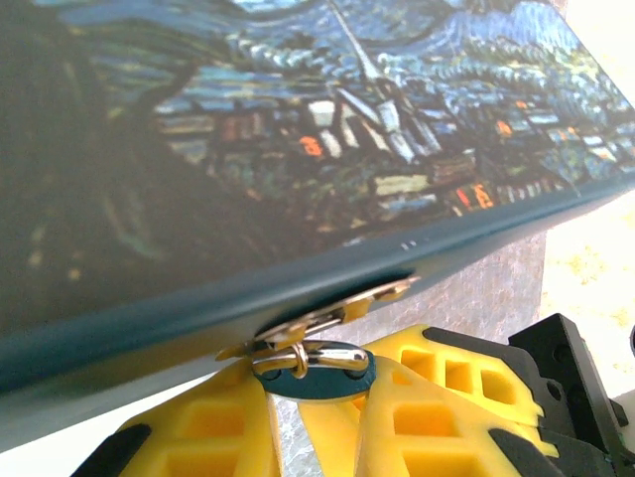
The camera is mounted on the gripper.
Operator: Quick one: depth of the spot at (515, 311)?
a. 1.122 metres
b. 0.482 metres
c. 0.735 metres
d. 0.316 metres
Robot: b
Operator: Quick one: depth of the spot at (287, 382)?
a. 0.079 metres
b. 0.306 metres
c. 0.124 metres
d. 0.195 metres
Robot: a
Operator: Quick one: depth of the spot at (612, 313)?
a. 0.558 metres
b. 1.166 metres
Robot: a
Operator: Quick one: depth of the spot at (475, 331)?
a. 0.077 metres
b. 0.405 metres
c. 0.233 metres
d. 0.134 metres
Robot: b
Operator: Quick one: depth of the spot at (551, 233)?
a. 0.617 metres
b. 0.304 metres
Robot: a
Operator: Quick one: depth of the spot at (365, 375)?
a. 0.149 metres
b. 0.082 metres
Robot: b
